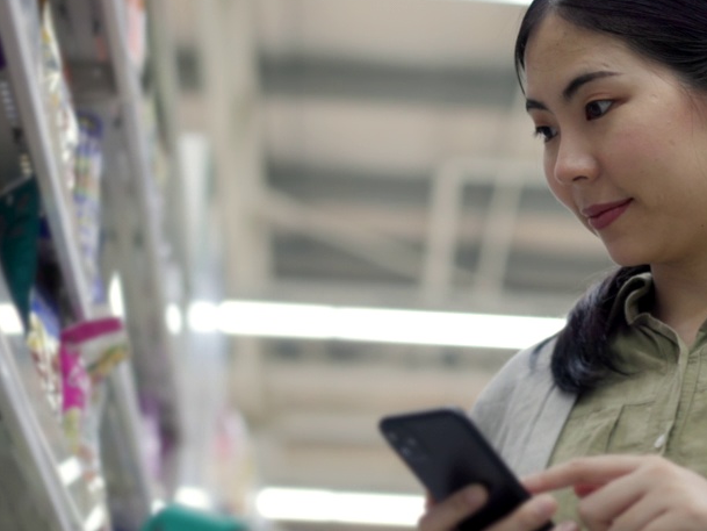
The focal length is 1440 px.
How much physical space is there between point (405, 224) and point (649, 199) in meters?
7.69

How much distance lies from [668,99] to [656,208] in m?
0.10

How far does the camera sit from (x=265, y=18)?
7.26m

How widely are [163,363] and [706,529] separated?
2.69m

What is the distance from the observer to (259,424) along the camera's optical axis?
1109 cm

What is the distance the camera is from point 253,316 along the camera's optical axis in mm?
7439

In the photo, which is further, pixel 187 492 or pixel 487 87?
pixel 487 87

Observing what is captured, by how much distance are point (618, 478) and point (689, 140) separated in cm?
39

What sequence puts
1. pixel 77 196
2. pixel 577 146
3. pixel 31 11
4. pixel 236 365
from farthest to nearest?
pixel 236 365, pixel 77 196, pixel 31 11, pixel 577 146

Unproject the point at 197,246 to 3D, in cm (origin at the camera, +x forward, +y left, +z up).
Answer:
(437, 47, 6)

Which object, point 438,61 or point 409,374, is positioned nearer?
point 438,61

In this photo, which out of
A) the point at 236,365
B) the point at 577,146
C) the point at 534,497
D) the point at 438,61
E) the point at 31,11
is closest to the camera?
the point at 534,497

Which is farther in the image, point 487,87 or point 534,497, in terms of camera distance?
point 487,87

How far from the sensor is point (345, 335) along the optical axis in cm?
740

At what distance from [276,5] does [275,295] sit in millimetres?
1509

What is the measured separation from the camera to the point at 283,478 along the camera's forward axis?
1251cm

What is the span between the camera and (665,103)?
1321 mm

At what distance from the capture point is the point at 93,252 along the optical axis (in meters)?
2.58

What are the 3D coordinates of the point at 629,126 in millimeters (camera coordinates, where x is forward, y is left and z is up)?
(1307, -253, 128)

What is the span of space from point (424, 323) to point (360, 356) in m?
3.58

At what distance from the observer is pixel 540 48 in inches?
53.9

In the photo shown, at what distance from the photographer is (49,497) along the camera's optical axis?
2.13m

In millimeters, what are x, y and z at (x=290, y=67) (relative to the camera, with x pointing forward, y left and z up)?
(7567, 328, 1035)
